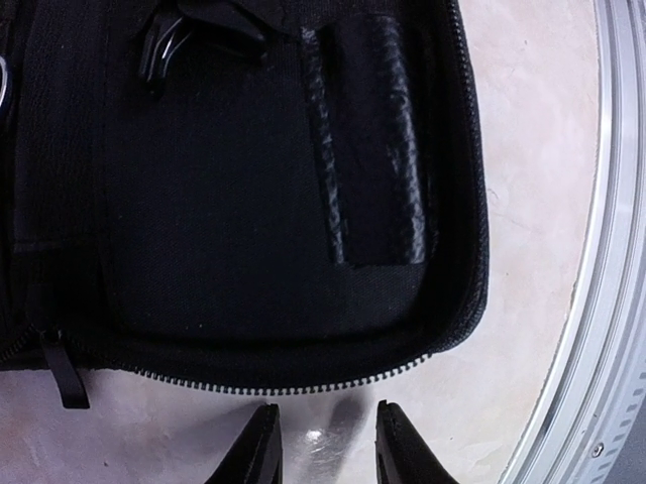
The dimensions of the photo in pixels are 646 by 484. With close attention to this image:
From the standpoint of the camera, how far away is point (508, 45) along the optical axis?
0.106m

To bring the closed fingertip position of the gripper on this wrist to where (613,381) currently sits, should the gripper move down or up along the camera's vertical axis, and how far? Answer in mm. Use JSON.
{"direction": "down", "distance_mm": 25}

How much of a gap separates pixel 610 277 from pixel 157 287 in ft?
0.592

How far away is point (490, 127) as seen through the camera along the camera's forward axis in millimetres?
106

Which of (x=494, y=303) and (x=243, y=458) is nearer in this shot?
(x=243, y=458)

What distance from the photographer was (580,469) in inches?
5.53

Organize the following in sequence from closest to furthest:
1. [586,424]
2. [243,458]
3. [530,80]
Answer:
[243,458]
[530,80]
[586,424]

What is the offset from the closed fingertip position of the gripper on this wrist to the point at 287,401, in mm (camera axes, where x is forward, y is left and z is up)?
(2, 12, 5)

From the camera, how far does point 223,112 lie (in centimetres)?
7.6

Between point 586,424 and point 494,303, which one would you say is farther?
point 586,424

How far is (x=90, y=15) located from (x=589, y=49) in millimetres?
197

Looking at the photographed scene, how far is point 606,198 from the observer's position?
12.4 cm

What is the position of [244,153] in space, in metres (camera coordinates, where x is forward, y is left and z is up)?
(0.078, 0.018, 0.020)

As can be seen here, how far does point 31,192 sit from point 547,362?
0.606 ft

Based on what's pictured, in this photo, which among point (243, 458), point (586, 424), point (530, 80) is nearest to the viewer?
point (243, 458)

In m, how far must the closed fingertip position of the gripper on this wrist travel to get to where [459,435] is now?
0.058

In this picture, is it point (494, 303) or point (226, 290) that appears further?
point (494, 303)

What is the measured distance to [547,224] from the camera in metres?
0.115

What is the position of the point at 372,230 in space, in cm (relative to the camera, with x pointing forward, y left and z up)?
(7.7, -1.1, 0.3)

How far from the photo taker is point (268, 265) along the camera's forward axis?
81 millimetres

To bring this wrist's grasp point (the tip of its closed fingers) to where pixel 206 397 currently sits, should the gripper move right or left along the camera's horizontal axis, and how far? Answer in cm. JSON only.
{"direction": "left", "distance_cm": 3.4}

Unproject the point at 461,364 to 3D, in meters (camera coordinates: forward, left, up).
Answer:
(0.110, -0.047, -0.041)

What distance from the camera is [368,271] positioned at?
0.275 ft

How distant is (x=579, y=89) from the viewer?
0.383 feet

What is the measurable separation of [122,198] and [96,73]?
0.034 meters

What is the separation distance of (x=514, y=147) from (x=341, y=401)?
10.1 cm
